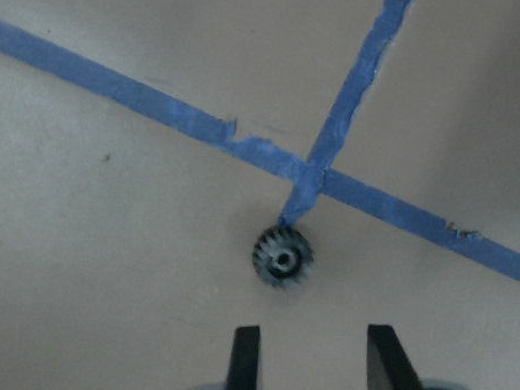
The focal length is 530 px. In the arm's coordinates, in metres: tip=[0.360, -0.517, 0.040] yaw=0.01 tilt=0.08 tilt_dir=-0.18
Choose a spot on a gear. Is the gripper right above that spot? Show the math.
Gear: at (284, 252)
Going straight down, the gripper lands at: (295, 300)
Error right in the picture ≈ -0.005 m
Error up in the picture ≈ 0.022 m
Picture right, in the arm's axes = (cos(yaw), sin(yaw)) = (cos(0.01), sin(0.01)) = (1.000, 0.010)
Picture up, in the arm's axes = (-sin(yaw), cos(yaw)) = (-0.010, 1.000)
Move = error right × picture right + error up × picture up = -0.005 × (1.000, 0.010) + 0.022 × (-0.010, 1.000) = (-0.005, 0.022) m
Target = tip + move = (0.360, -0.517) + (-0.005, 0.022) = (0.355, -0.495) m
Length of the move = √((-0.005)² + 0.022²) = 0.023 m
Lined up (within 0.02 m)? 0.023 ≥ 0.02, so no
